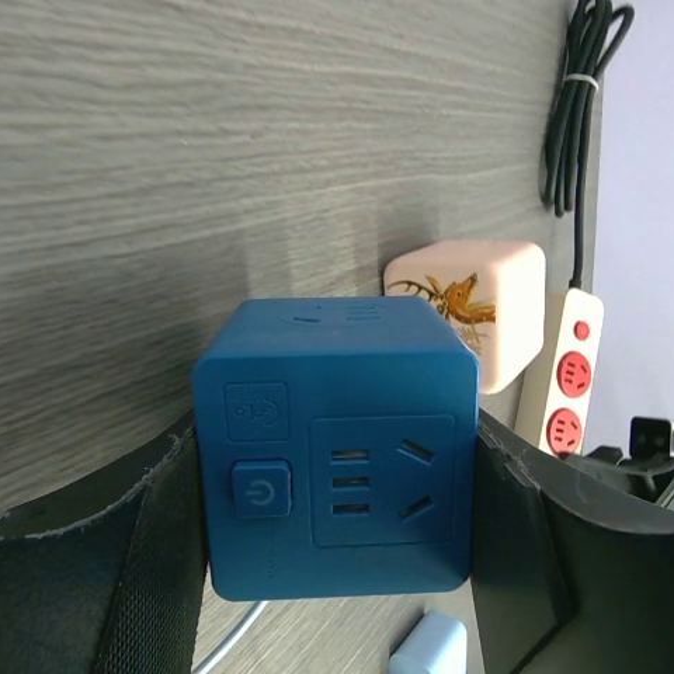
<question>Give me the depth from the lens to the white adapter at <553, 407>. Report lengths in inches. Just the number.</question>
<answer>15.8</answer>
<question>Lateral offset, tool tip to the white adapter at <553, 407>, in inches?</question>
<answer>5.8 to the right</answer>
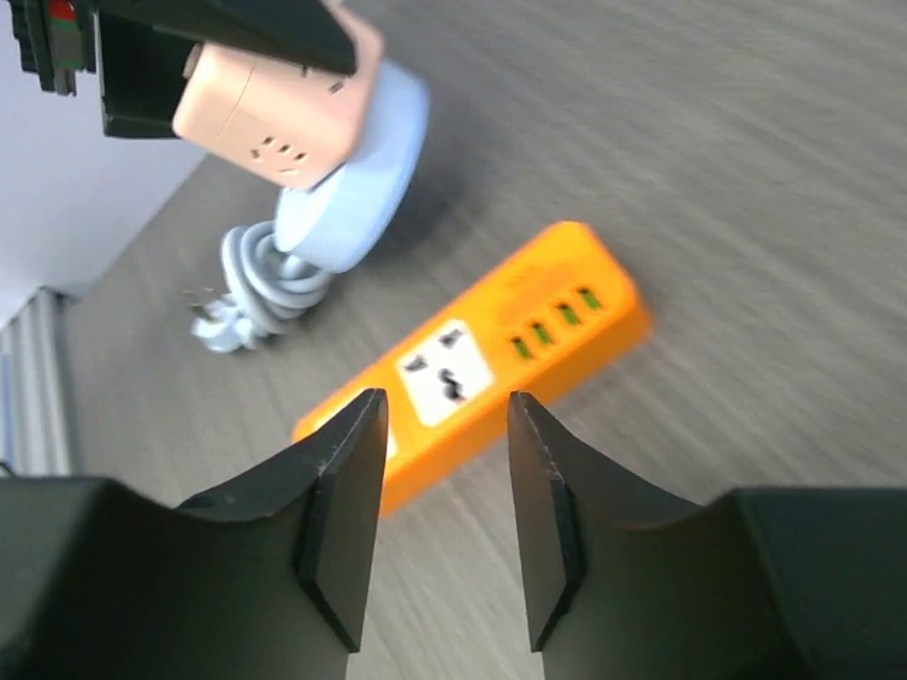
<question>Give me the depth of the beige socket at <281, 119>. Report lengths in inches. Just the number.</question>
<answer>7.7</answer>
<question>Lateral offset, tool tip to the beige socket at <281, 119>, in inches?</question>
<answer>2.3 to the left</answer>
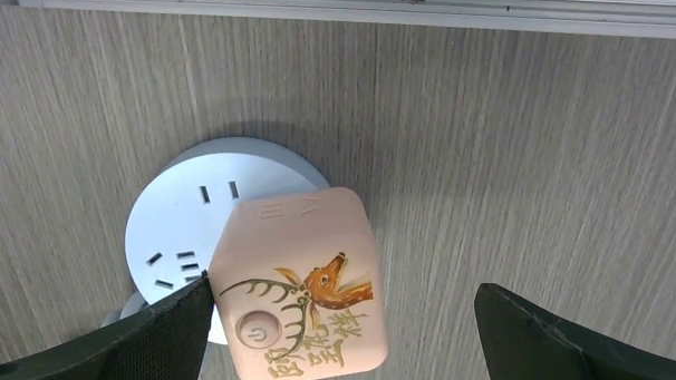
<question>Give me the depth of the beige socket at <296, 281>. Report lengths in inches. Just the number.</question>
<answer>5.6</answer>
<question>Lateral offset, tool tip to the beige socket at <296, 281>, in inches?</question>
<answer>0.7 to the left</answer>
